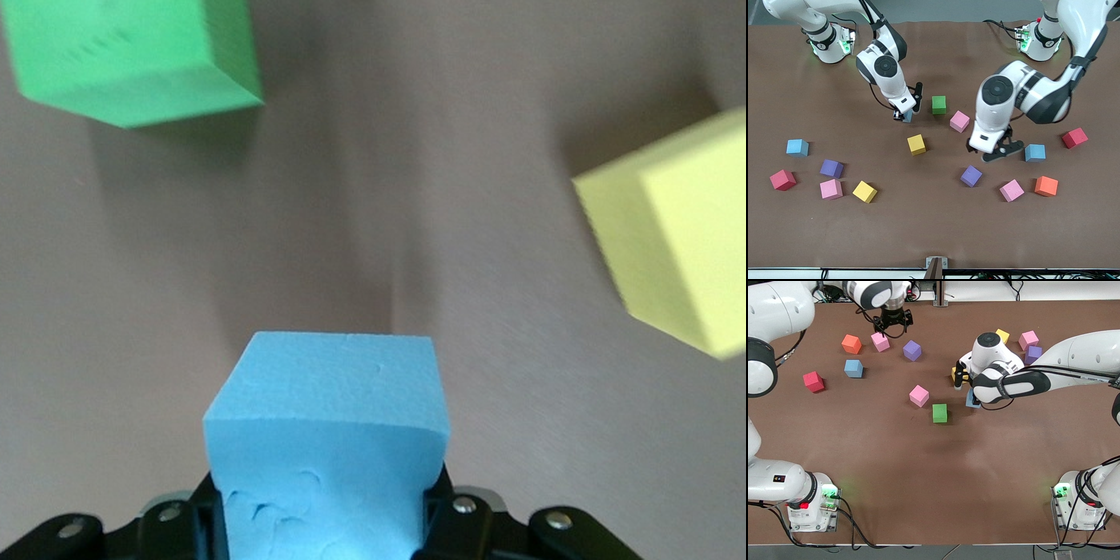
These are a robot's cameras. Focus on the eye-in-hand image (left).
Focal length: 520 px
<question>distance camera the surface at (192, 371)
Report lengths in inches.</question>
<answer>The surface at (192, 371) sits about 8.8 inches away.</answer>
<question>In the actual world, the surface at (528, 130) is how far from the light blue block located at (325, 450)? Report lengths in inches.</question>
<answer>It's about 5.8 inches.</answer>
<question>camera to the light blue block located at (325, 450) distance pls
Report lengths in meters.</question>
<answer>0.120 meters.</answer>
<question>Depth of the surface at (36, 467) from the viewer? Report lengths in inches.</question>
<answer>About 9.2 inches from the camera.</answer>
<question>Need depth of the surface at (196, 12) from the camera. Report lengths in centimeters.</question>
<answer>It's 14.1 centimeters away.</answer>
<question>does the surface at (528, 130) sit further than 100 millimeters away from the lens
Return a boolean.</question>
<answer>True</answer>
